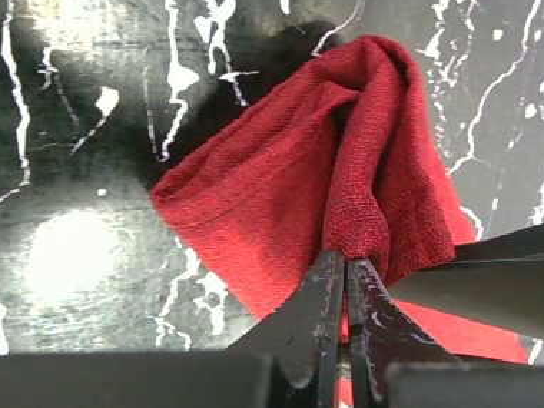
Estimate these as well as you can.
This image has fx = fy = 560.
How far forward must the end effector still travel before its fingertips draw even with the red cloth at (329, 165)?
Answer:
around 27 mm
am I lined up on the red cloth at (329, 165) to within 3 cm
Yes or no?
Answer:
yes
